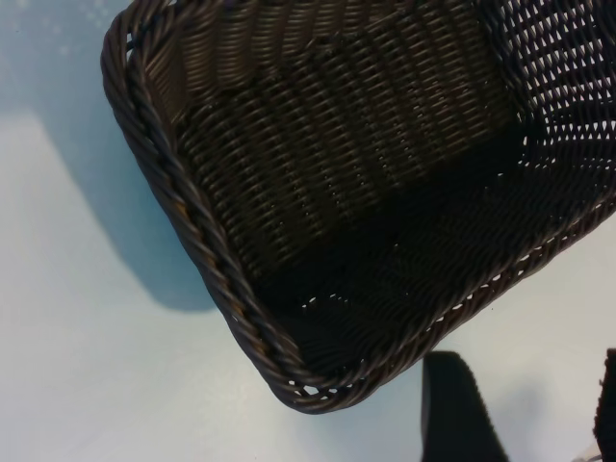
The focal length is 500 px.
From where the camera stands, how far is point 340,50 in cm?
28.8

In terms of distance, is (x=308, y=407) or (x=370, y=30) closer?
(x=308, y=407)

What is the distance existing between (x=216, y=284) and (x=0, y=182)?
5.13 inches

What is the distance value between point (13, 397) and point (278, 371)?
14.8 centimetres

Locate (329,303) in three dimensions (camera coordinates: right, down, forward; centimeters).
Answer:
(0.9, 4.8, 28.1)

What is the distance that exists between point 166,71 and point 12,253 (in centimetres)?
12.3

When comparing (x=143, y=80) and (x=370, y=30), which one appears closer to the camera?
(x=143, y=80)

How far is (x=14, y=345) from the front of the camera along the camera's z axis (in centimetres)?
25.2

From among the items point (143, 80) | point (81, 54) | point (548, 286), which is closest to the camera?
point (143, 80)

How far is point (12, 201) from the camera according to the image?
24.7 centimetres

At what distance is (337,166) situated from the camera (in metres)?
0.294

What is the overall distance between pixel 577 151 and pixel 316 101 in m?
0.168

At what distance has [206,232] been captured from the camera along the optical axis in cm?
19.7

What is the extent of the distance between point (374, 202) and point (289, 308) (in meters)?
0.083

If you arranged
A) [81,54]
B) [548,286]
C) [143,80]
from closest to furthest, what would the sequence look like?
[143,80]
[81,54]
[548,286]

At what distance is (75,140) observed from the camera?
0.256 metres

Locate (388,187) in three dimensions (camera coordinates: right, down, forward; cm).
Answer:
(4.6, -1.9, 30.9)

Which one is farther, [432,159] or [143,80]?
[432,159]

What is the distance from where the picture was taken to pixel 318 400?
0.214 m

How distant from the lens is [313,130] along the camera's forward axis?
0.286m

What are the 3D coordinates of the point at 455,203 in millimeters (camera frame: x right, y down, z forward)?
(90, -9, 316)

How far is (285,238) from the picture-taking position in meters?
0.284

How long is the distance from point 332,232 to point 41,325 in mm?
162
